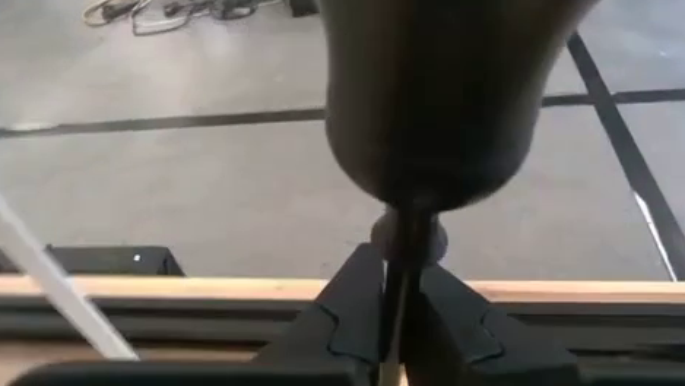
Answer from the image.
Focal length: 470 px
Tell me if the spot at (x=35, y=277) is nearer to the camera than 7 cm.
no
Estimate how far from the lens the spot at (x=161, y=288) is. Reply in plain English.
The distance from the camera to the spot at (x=161, y=288) comes out to 26.5 cm.
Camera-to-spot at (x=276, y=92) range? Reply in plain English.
Seen from the camera, the spot at (x=276, y=92) lies at a depth of 203.8 cm.
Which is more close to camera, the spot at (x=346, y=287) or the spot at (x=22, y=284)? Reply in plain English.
Of the spot at (x=346, y=287) and the spot at (x=22, y=284), the one in front from the camera's view is the spot at (x=346, y=287).
